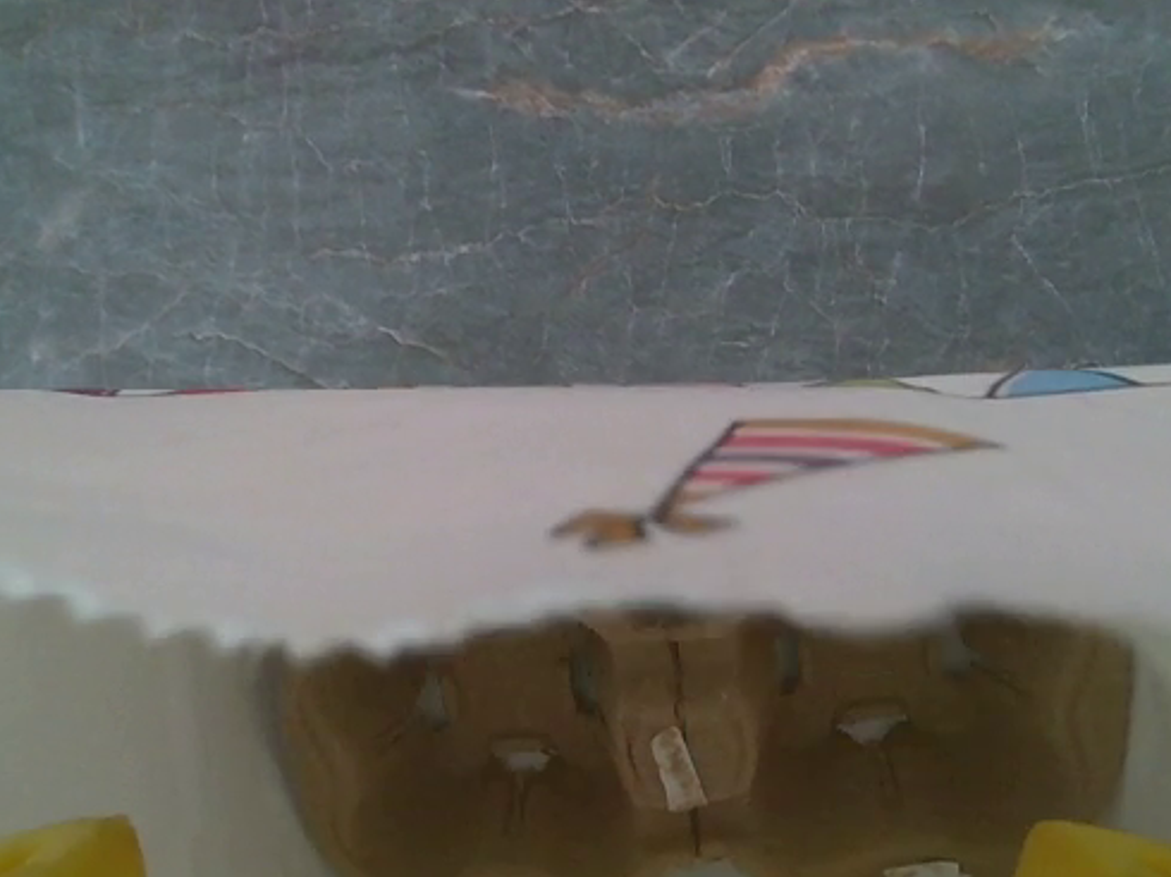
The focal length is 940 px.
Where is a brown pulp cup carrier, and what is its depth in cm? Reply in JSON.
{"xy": [517, 775], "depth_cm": 28.3}
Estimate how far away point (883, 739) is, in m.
0.273
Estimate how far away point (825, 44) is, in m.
0.277
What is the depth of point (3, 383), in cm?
31.9
